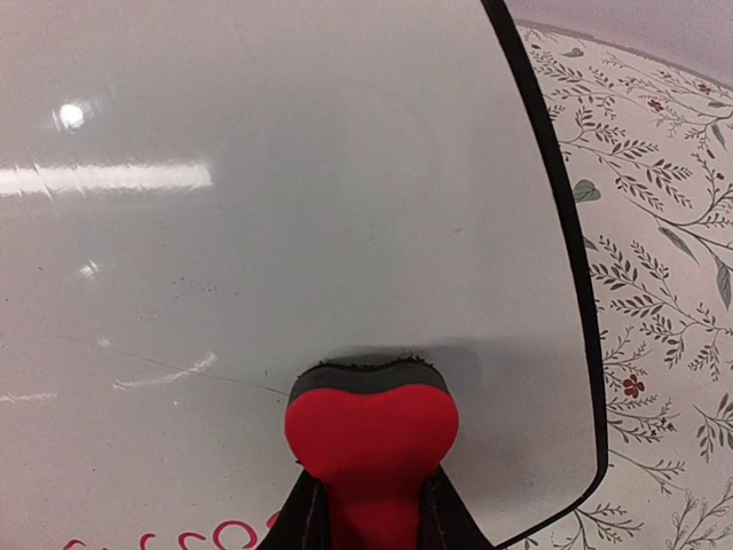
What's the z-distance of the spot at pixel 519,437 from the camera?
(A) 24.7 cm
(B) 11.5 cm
(B) 11.5 cm

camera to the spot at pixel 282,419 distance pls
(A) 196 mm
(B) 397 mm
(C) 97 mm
(C) 97 mm

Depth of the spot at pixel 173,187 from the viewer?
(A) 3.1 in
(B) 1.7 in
(A) 3.1 in

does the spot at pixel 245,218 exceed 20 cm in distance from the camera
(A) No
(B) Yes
(A) No

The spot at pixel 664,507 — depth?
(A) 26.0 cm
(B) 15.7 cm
(B) 15.7 cm

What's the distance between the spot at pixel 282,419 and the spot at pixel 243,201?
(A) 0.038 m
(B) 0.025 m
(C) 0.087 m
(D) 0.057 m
(D) 0.057 m

